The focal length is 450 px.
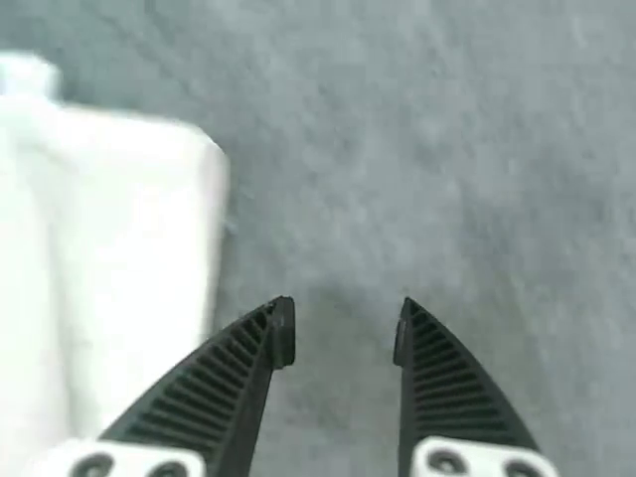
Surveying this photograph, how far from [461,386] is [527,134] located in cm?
11.0

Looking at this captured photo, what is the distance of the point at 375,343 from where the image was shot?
0.166m

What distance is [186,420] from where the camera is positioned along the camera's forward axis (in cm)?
8.5

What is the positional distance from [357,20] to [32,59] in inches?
4.15

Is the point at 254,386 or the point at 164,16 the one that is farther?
the point at 164,16

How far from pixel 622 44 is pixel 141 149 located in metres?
0.178

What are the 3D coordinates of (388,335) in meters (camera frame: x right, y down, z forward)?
(0.027, 0.037, 0.167)

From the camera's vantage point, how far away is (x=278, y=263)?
160 mm

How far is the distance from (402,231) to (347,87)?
54mm

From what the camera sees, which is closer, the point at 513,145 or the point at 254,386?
the point at 254,386

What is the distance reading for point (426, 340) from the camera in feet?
0.364

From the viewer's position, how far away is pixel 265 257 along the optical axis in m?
0.159

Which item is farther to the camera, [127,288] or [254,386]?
[127,288]

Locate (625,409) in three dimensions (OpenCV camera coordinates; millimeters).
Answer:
(125, 70, 180)

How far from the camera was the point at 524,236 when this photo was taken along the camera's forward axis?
0.556 ft

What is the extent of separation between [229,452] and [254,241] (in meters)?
0.085

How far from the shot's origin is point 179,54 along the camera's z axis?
0.148 metres

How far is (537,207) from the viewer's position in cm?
16.9

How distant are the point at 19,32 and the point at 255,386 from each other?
0.131 metres

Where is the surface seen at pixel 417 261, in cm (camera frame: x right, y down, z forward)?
(3.8, 1.0, 16.5)

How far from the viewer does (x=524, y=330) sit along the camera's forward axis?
0.565 feet
